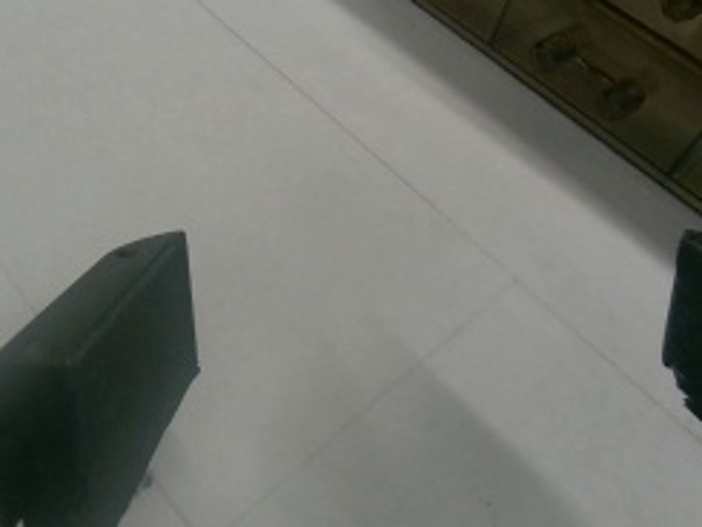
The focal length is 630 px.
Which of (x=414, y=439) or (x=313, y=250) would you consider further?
(x=313, y=250)

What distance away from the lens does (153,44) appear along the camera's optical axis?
7.25 inches

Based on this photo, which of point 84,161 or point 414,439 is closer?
point 414,439

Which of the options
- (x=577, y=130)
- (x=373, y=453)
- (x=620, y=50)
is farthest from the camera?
(x=577, y=130)

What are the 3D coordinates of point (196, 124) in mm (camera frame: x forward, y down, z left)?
(168, -38, 42)

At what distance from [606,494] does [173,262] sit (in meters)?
0.10

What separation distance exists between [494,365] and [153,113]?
110mm

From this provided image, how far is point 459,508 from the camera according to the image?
123mm

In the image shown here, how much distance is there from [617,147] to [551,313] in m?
0.07

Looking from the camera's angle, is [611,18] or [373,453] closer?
[373,453]

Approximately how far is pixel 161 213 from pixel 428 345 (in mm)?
70

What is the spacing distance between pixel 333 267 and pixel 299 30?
93mm

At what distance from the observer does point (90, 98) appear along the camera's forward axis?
0.17m

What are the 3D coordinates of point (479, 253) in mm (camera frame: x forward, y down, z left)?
(158, -3, -33)

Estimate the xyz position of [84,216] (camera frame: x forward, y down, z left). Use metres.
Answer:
(0.146, -0.011, 0.062)

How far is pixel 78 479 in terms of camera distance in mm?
67

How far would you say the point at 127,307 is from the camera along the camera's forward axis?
74mm

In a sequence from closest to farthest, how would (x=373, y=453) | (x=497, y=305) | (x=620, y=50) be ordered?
1. (x=373, y=453)
2. (x=497, y=305)
3. (x=620, y=50)

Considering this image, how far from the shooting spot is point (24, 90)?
16.6 cm

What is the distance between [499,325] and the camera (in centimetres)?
14.7

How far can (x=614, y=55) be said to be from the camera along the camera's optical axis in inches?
6.86

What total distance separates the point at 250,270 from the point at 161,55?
80 millimetres

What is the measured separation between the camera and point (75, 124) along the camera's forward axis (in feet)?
0.53
